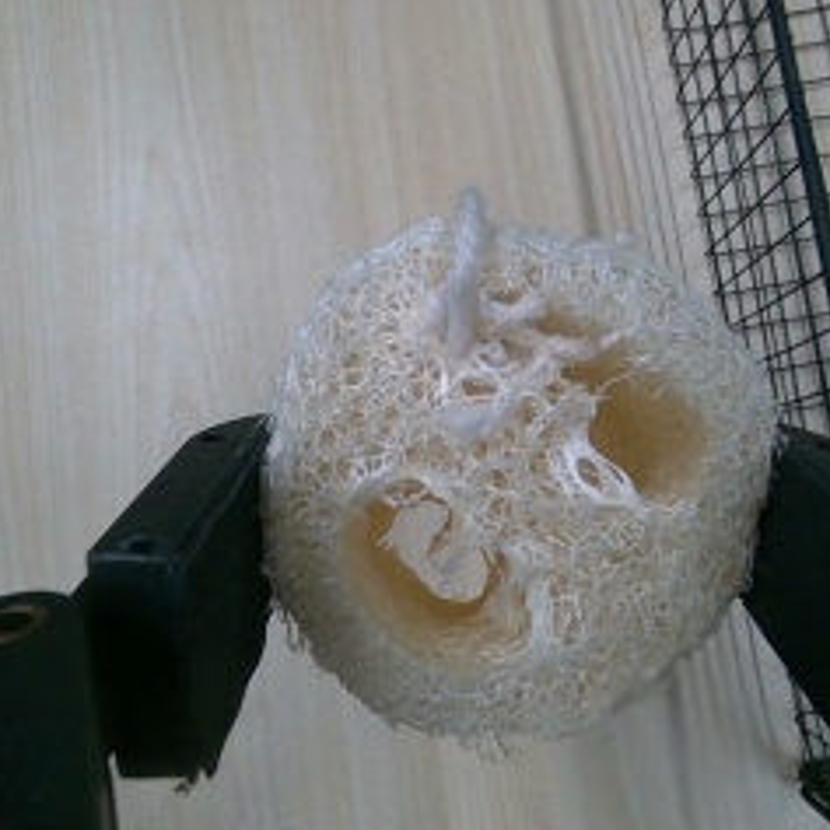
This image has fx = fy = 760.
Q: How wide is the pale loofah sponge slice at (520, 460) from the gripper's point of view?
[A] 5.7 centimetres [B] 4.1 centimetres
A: A
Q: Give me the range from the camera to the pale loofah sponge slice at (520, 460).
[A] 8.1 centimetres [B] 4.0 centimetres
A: A
